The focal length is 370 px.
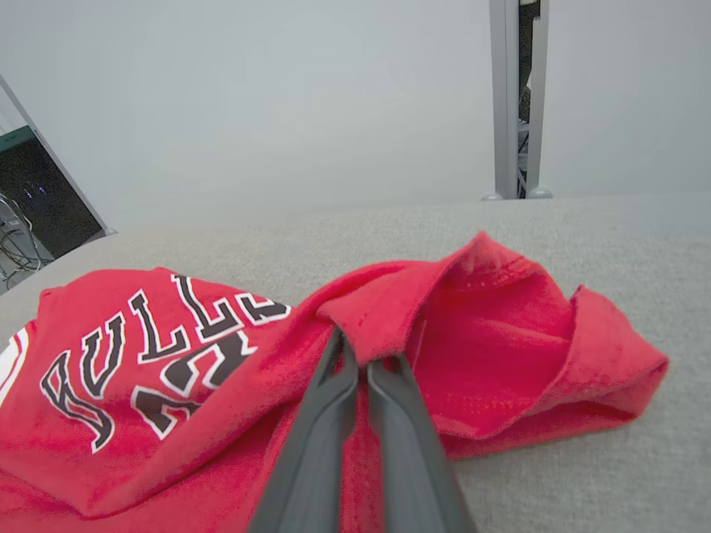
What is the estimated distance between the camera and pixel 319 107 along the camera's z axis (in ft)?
1.810

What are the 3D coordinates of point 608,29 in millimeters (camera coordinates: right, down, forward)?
(280, -264, 389)

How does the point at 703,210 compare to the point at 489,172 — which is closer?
the point at 703,210

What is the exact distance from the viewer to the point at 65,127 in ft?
2.380

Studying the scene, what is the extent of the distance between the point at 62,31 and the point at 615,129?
868 mm

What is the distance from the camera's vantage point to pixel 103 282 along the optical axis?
0.823 feet

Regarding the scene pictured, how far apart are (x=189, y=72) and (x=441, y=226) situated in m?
0.516

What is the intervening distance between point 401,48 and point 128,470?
1.683 ft

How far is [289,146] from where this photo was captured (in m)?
0.612

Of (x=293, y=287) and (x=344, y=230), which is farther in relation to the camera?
(x=344, y=230)

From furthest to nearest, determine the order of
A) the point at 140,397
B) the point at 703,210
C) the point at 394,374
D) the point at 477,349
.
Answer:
the point at 703,210 → the point at 140,397 → the point at 477,349 → the point at 394,374

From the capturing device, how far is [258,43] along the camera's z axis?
51.6cm

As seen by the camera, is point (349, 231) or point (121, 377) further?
point (349, 231)

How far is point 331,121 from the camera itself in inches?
22.06

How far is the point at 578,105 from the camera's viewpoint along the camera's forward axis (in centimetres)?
45.1

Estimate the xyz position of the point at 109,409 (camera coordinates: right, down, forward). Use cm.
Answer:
(-12.7, 7.4, 18.5)

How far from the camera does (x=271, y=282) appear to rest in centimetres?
28.6

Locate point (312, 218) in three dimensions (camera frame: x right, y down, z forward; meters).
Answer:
(-0.044, -0.050, 0.373)

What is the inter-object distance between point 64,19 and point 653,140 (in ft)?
2.959

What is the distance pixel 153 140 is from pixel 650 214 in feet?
2.500

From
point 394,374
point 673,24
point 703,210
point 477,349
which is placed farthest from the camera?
point 673,24

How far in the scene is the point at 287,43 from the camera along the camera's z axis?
19.87 inches

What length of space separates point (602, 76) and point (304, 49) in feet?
1.254
